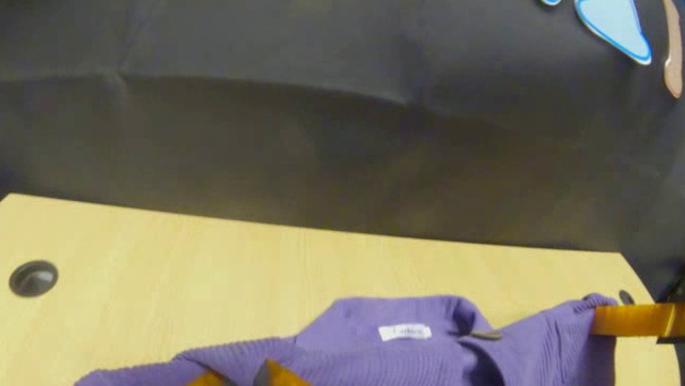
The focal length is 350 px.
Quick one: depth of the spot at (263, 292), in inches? 12.2
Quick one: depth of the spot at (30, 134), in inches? 11.0
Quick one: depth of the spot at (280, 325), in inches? 11.0
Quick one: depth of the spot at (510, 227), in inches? 18.2
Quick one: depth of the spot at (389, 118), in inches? 13.3
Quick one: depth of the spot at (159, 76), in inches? 10.6
